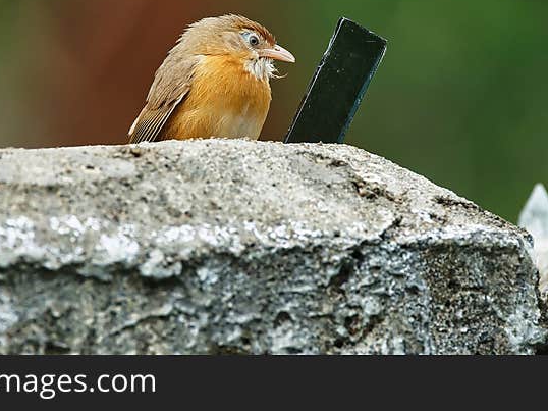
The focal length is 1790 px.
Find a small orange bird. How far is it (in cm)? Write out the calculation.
Position in the image: (213, 83)
Edge pixels: (131, 142), (272, 36)
Apparent size = sqrt((272 - 131)^2 + (142 - 36)^2) = 176 px
True size ≈ 10.2 cm
Distance = focal length * true size / apparent size = 1790 * 10.2 / 176 = 103.7 cm
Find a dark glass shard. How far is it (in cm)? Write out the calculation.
Position in the image: (337, 85)
Edge pixels: (308, 142), (367, 30)
Apparent size = sqrt((367 - 308)^2 + (142 - 30)^2) = 127 px
True size ≈ 5.7 cm
Distance = focal length * true size / apparent size = 1790 * 5.7 / 127 = 80.3 cm
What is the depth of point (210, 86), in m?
1.03
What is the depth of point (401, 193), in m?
0.72
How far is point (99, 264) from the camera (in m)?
0.67
